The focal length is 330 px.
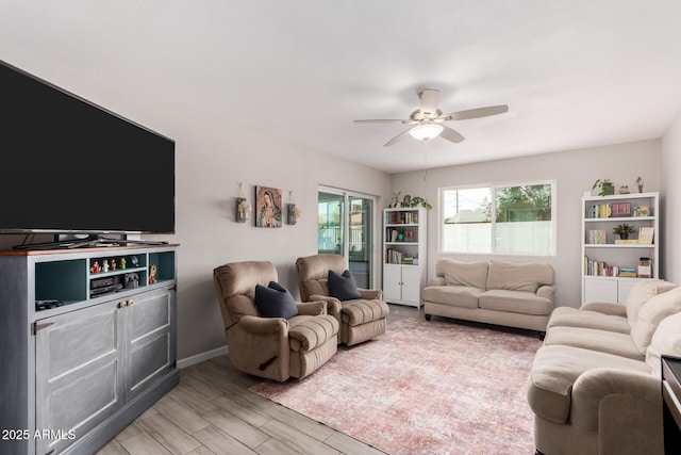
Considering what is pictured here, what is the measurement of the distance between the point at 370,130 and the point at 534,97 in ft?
5.41

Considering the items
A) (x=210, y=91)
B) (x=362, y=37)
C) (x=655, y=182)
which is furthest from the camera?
(x=655, y=182)

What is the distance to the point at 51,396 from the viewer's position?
170cm

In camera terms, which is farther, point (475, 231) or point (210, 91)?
point (475, 231)

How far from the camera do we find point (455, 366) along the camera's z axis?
3.25 metres

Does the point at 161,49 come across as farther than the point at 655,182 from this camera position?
No

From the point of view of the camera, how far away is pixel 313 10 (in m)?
1.79

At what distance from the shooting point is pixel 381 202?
6.37 metres

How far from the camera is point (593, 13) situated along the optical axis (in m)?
1.79

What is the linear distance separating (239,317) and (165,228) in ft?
3.30

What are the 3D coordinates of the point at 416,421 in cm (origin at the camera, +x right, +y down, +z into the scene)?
(53, 134, 228)

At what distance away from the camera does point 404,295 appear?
589cm

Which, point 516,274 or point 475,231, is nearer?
point 516,274

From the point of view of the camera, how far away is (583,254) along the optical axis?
444cm

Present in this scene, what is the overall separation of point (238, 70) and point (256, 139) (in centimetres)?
149

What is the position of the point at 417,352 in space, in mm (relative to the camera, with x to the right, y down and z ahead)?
(851, 1374, 3629)

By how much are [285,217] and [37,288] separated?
8.70ft

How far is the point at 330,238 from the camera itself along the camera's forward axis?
530 cm

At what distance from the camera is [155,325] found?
2.58 meters

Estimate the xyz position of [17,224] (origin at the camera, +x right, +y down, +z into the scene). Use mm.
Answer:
(-1698, -17, 1729)

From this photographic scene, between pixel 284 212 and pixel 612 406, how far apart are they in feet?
11.8

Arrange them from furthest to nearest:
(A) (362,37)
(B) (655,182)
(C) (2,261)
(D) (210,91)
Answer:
(B) (655,182), (D) (210,91), (A) (362,37), (C) (2,261)

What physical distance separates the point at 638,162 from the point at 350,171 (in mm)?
3951
